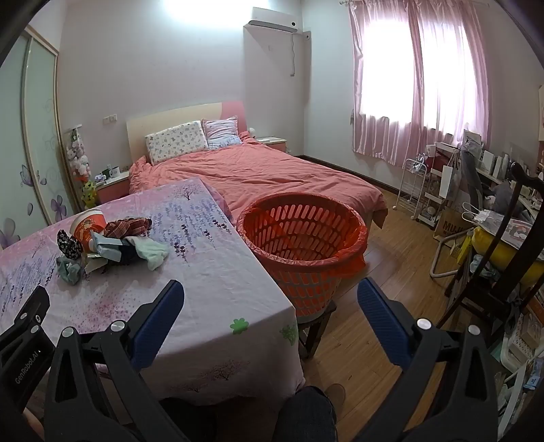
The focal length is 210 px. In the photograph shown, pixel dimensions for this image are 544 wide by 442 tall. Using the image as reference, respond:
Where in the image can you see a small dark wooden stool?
(316, 326)

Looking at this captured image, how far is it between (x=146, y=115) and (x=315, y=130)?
7.956 feet

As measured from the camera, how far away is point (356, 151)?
2504mm

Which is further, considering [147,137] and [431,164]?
[147,137]

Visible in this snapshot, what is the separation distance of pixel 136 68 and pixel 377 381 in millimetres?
3254

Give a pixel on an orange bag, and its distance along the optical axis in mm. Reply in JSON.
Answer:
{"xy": [303, 231], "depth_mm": 594}

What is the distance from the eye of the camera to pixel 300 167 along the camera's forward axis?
154.3 cm

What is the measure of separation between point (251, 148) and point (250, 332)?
2091 millimetres

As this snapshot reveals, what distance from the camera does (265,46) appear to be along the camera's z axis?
7.167 ft

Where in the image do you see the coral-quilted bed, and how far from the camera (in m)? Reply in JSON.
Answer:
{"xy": [258, 176], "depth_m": 1.395}

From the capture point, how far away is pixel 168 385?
200mm

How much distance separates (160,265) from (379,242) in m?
1.574

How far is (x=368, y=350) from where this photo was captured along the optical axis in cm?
78.8

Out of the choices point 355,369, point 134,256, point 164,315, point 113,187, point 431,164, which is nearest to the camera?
point 164,315

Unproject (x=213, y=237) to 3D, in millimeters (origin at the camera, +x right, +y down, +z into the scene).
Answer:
(-109, 30, 380)

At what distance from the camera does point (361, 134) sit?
92.04 inches

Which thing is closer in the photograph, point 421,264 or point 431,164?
point 421,264

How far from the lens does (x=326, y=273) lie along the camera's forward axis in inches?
13.61

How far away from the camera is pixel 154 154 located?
185.5 centimetres

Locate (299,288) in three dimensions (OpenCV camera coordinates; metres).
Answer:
(0.052, 0.124, 0.373)
